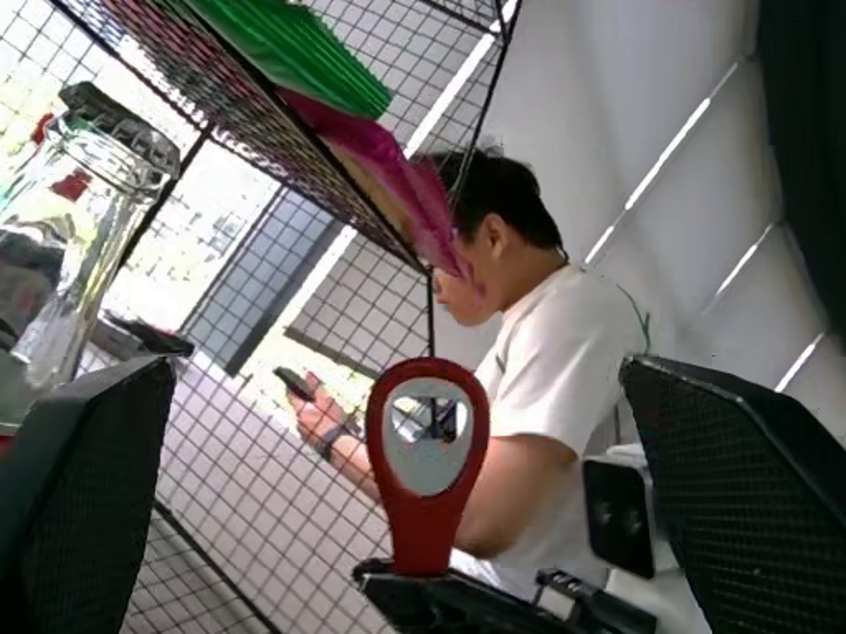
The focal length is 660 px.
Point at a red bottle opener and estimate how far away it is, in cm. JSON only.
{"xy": [425, 474], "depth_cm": 19.6}
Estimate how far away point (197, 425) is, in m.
0.58
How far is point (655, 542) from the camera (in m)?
0.20
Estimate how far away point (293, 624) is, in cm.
35.0
